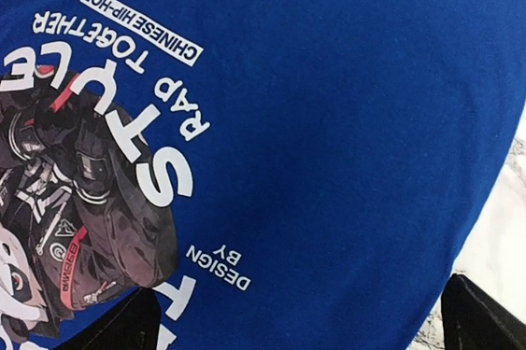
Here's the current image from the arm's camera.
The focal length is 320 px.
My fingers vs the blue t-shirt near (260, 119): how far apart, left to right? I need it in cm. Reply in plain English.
1.7 centimeters to the left.
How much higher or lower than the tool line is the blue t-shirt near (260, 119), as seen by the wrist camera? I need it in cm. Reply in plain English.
Roughly 2.8 centimeters up.
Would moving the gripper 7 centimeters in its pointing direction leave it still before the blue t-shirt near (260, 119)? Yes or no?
Yes.
